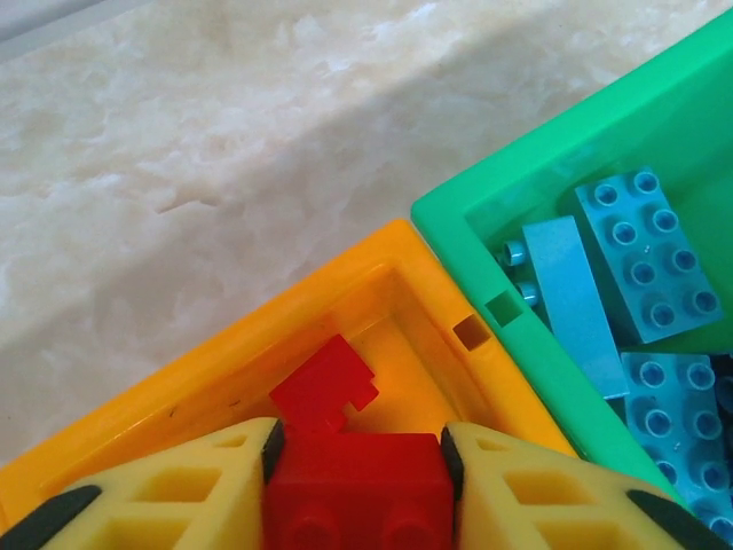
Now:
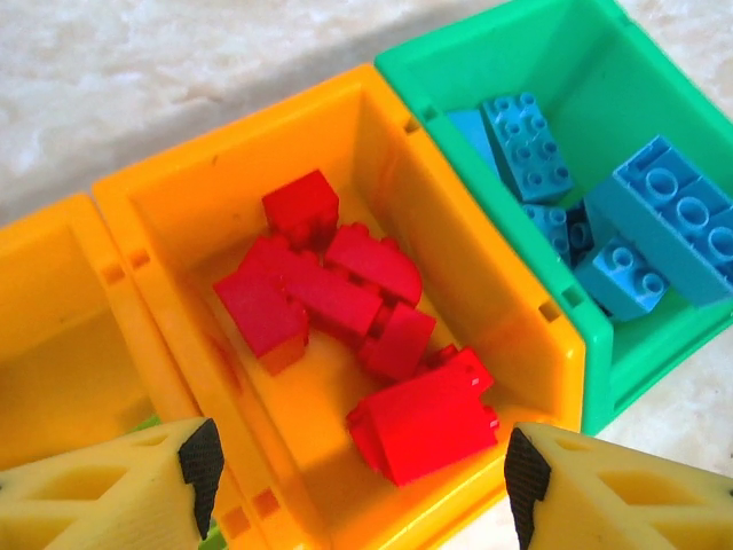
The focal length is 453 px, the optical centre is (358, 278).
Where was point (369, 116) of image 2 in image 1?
[405, 293]
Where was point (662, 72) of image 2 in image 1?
out of view
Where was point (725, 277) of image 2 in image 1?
out of view
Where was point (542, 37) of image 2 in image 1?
[679, 103]
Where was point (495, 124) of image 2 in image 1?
[595, 222]
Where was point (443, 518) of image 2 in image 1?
out of view
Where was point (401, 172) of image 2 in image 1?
[459, 378]
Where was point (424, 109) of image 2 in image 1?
[494, 301]
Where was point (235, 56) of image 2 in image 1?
[233, 137]
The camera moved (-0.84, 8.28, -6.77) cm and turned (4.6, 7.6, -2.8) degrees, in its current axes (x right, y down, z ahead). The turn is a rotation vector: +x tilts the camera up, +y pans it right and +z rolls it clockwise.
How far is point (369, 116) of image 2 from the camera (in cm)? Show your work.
Match in image 1: (405, 293)
Lens distortion: small
With the camera's turn undone = (405, 293) rotated by (-4.6, -7.6, 2.8) degrees = (343, 330)
Disparity in y = 330 - 116 = 214 px
Pixels from centre = 330 - 278 = 52 px
Depth = (focal length * move down - pixels from centre * move ahead) / disparity = (453 * 8.28 - 52 * (-6.77)) / 214 = (3750.84 - (-352.04)) / 214 = 4102.88 / 214 = 19.2 cm
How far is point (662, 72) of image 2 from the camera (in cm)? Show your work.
Match in image 1: out of view, so can't triangulate
Depth: about 19.8 cm
